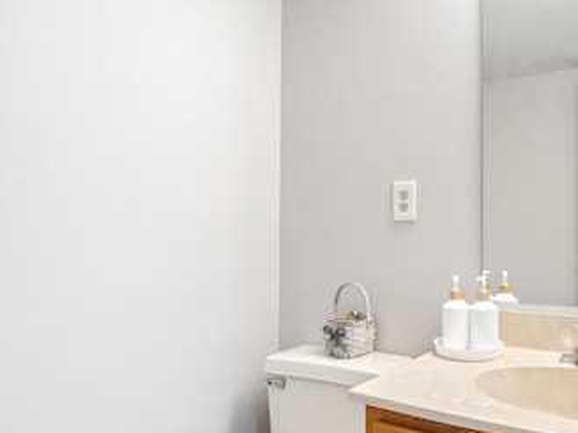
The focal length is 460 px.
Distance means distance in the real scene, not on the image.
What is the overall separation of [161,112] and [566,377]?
1.36 metres

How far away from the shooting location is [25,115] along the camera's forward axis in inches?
49.0

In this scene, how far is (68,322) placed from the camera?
130cm

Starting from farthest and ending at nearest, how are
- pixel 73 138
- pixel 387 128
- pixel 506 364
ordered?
pixel 387 128, pixel 73 138, pixel 506 364

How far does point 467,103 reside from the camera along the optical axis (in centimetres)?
138

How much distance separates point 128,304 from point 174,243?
225 mm

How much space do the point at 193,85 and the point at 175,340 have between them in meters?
0.81

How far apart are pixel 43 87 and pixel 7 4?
0.18 metres

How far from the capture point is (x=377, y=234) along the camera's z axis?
61.8 inches

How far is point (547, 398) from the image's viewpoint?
1038mm

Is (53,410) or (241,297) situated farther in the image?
(241,297)

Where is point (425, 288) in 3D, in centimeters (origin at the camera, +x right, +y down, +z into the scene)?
(45, 24, 145)

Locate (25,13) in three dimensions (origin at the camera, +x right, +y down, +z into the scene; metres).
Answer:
(-0.59, -0.47, 1.25)

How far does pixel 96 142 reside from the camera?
1367mm

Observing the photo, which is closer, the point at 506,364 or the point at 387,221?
the point at 506,364

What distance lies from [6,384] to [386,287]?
1.04 meters

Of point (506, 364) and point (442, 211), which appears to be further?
point (442, 211)

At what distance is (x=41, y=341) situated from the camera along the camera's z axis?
1.25 metres

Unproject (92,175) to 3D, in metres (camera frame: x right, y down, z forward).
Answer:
(-0.50, -0.10, 1.36)

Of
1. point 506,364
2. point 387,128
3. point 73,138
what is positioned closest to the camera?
point 506,364

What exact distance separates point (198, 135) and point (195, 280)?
0.47 metres

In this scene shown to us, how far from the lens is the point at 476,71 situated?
53.7 inches

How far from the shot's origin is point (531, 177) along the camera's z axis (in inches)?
49.0
